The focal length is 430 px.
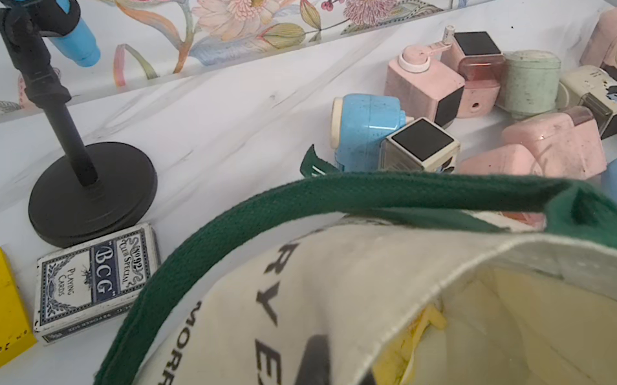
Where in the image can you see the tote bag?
(562, 268)

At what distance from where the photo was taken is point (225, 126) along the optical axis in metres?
0.49

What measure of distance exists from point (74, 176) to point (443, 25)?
20.13 inches

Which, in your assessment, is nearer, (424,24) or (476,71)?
(476,71)

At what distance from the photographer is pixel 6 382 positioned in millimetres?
352

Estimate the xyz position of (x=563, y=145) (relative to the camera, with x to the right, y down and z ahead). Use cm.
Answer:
(23.8, -4.2, 38.7)

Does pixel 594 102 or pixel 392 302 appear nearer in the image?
pixel 392 302

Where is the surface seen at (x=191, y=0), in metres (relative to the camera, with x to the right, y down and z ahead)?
(-0.142, -0.221, 0.514)

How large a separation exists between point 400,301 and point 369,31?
0.62 metres

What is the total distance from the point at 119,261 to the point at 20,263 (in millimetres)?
95

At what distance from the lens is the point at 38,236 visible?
420mm

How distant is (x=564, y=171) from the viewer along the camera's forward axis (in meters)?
0.39

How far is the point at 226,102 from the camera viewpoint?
52.0 cm

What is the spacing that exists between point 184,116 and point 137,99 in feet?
0.22

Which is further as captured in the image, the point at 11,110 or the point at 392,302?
the point at 11,110

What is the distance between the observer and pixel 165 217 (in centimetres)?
42.9

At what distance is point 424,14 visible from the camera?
66.9 cm

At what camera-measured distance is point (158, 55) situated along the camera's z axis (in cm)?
55.2
